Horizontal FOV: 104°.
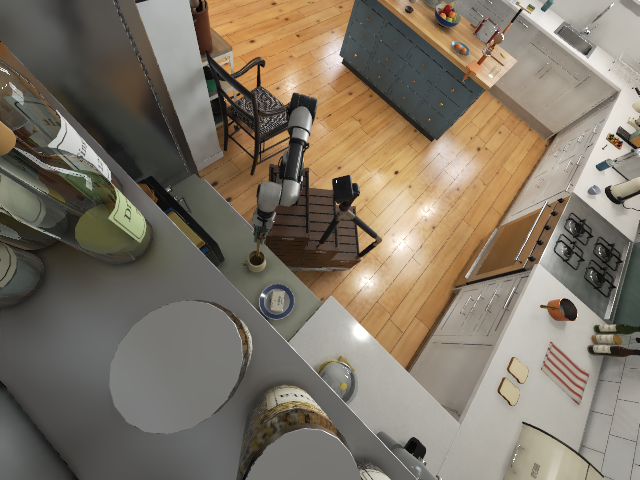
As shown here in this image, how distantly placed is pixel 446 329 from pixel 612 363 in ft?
3.050

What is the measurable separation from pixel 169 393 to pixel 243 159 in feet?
8.701

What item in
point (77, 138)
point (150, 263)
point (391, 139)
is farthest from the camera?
point (391, 139)

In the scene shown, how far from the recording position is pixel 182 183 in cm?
140.5

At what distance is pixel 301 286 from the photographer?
4.436ft

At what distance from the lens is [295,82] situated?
3.118 metres

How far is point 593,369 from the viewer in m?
1.555

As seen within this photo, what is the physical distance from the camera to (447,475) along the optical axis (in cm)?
117.5

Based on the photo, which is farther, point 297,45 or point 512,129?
point 512,129

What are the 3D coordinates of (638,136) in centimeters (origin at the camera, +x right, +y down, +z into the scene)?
(318.5, -103.5, 250.8)

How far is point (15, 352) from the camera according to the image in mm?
301

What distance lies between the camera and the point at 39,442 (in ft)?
0.901

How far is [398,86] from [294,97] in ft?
8.897

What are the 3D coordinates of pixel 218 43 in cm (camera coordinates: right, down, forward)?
(-76.1, -147.3, 188.0)

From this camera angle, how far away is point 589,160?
2340 mm

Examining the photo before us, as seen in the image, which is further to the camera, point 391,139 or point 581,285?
point 391,139

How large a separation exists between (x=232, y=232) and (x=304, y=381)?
3.731 feet

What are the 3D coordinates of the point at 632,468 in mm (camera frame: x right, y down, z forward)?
(1454, 1063, 1167)

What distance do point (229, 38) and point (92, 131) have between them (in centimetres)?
309.1

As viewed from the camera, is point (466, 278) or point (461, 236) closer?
point (466, 278)

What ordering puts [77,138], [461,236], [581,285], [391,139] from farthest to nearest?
[391,139] > [461,236] > [581,285] > [77,138]

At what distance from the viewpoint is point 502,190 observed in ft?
10.723

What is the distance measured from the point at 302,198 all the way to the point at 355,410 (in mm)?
1171
